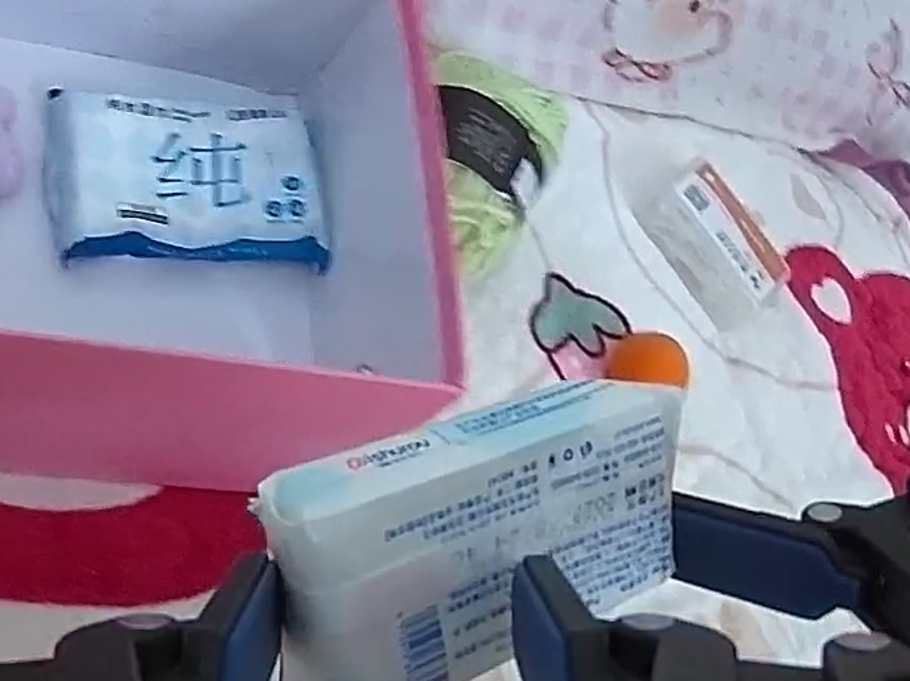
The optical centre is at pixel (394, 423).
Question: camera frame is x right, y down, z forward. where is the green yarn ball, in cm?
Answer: (4.5, -8.4, 42.0)

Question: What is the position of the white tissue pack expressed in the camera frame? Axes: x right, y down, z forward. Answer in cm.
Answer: (1.4, 2.9, 15.8)

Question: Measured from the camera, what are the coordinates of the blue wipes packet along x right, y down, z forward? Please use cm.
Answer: (-8.6, -7.2, 40.4)

